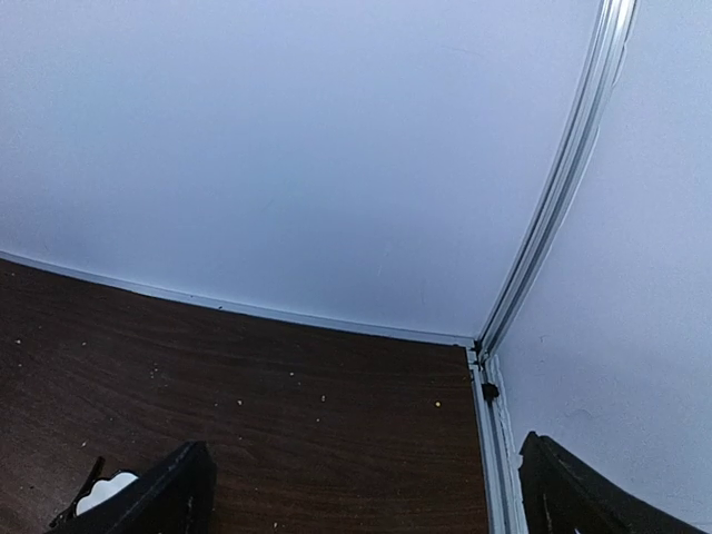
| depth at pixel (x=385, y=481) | 40cm. |
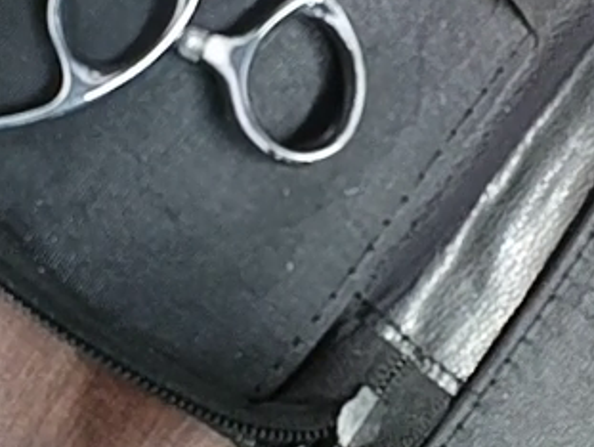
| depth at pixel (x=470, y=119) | 12cm. |
